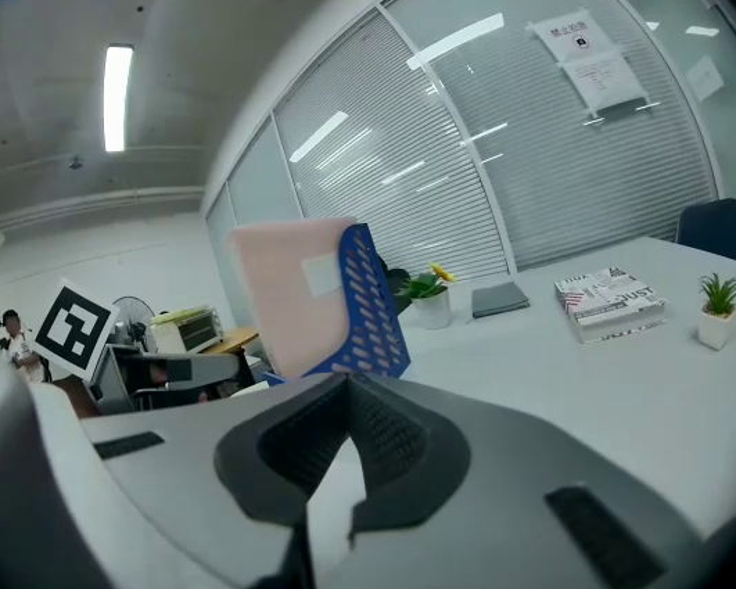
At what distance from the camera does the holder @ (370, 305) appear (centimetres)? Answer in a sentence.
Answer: From the viewpoint of this photo, the holder @ (370, 305) is 36.9 centimetres away.
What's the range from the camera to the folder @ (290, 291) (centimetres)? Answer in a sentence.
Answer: From the viewpoint of this photo, the folder @ (290, 291) is 26.9 centimetres away.
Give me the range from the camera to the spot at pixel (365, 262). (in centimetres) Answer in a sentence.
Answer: The spot at pixel (365, 262) sits 37.7 centimetres from the camera.
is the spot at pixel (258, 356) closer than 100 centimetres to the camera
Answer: no
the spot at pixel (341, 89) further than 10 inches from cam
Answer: yes
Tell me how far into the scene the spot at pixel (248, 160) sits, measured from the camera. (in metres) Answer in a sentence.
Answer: The distance from the camera to the spot at pixel (248, 160) is 1.512 metres.
